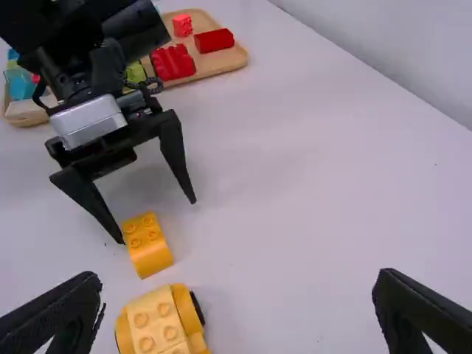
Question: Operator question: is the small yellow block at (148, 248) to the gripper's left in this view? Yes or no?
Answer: Yes

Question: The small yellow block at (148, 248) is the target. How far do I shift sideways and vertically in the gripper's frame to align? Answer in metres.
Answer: 0.077m left, 0.088m down

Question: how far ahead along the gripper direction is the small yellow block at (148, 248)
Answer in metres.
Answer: Approximately 0.126m

